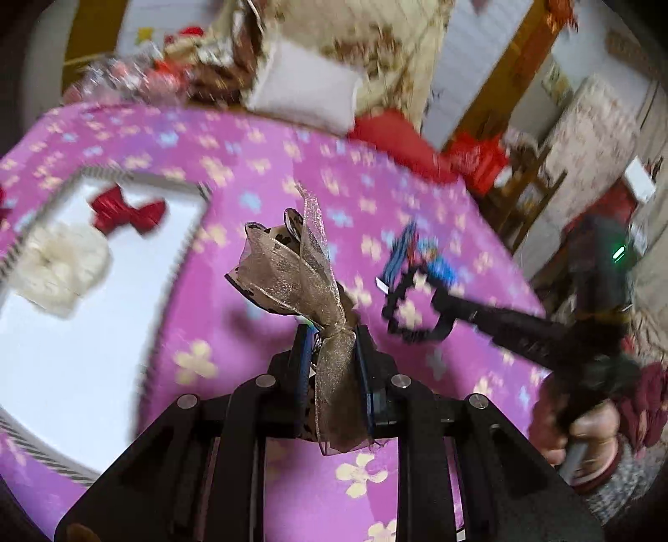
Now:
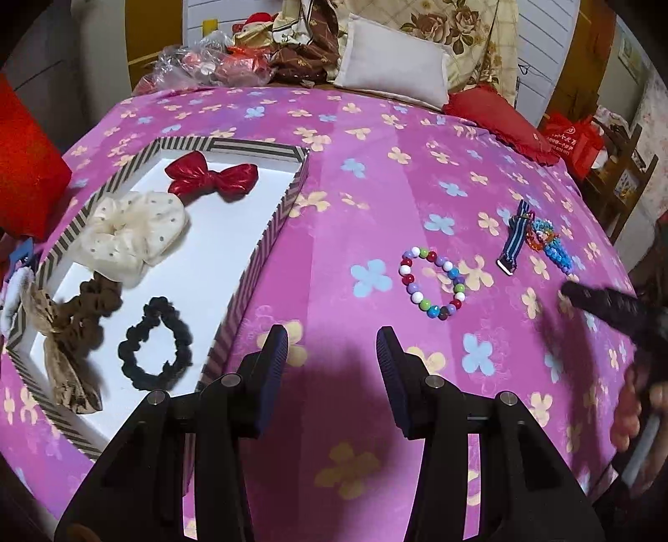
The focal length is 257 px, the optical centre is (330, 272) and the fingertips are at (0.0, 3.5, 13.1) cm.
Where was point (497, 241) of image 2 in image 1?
[378, 262]
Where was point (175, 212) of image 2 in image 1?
[98, 247]
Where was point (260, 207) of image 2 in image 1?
[167, 243]
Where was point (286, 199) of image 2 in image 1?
[188, 236]
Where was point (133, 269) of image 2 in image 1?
[67, 302]
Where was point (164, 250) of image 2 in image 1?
[91, 283]
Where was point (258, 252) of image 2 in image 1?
[166, 284]
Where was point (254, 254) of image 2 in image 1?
[163, 286]
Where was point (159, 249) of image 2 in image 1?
[87, 282]
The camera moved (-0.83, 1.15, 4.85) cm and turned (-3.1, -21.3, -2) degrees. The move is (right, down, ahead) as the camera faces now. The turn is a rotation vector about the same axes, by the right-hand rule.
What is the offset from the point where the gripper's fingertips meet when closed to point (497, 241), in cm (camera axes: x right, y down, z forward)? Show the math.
In image 1: (378, 262)
Lens distortion: too large to triangulate
Depth by eye ≈ 27.3 cm
Right of the camera ≈ 20.9 cm
Down from the camera ≈ -3.9 cm
From the fingertips = (right, down, depth) - fingertips = (20.9, -3.9, 27.3) - (0.0, 3.5, 13.1) = (20.9, -7.4, 14.2) cm
Would the fingertips close on that exact spot? no
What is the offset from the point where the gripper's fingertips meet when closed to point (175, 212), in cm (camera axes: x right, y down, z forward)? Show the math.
In image 1: (98, 247)
Lens distortion: too large to triangulate
Depth by eye ≈ 20.0 cm
Right of the camera ≈ -14.2 cm
Down from the camera ≈ -5.5 cm
From the fingertips = (right, down, depth) - fingertips = (-14.2, -5.5, 20.0) - (0.0, 3.5, 13.1) = (-14.2, -9.0, 6.9) cm
Would the fingertips close on that exact spot? no
